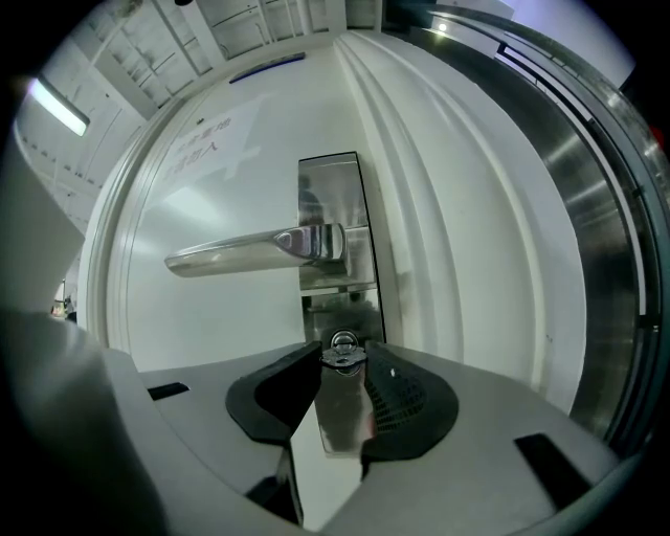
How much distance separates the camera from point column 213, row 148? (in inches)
8.2 in
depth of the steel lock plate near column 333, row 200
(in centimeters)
14.2 cm
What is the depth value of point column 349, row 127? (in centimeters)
17.3 cm
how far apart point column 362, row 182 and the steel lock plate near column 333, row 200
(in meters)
0.035 m
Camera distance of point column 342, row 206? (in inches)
5.5 in
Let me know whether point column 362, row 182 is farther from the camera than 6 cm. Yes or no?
yes
